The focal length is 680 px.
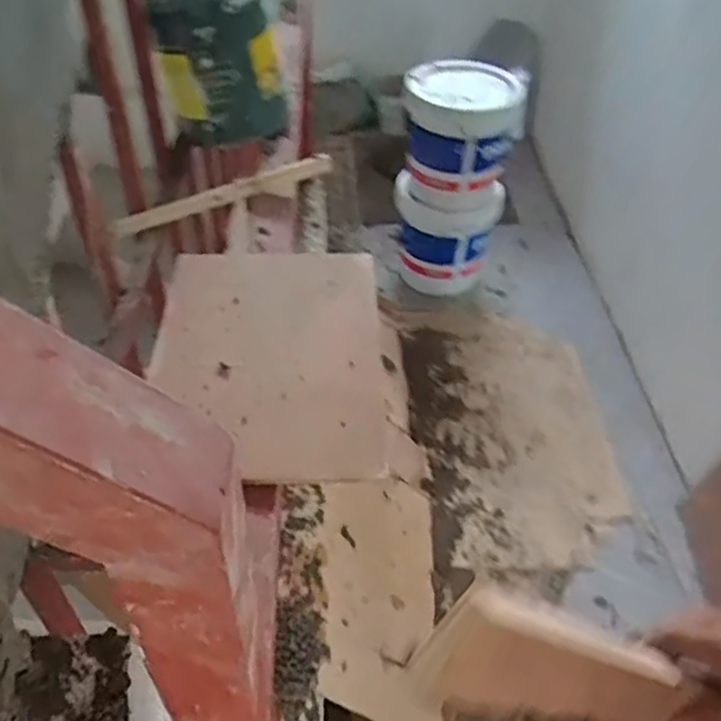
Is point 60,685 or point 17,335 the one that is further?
point 60,685

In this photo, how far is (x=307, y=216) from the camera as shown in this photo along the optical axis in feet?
6.477

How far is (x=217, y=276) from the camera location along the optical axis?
27.83 inches

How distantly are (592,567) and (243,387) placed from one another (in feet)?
3.934

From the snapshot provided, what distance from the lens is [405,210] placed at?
6.275 ft

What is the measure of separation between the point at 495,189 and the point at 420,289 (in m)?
0.415

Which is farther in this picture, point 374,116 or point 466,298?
point 374,116

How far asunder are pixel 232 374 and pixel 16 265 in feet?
0.669

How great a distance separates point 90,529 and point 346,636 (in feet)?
3.537

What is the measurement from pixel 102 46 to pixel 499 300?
1.668 metres

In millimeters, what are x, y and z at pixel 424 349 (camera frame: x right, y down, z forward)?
(185, -32, 1976)

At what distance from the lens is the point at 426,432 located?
5.869 ft

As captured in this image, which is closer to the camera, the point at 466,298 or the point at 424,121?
the point at 424,121

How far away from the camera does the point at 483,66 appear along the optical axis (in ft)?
5.596

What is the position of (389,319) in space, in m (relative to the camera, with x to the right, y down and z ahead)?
(0.081, -0.115, 1.917)

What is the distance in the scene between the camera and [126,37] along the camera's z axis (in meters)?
0.812

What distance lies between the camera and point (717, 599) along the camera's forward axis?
5.678 ft

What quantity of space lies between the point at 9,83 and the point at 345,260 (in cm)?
35.8

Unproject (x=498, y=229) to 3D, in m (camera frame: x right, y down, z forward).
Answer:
(0.422, -0.404, 2.096)

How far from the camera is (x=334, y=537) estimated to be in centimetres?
134.3

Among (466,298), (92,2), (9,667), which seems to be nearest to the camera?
(9,667)

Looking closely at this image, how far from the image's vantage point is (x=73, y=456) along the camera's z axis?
0.222 metres

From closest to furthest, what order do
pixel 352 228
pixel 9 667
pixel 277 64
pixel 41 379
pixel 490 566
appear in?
pixel 41 379 < pixel 9 667 < pixel 277 64 < pixel 490 566 < pixel 352 228
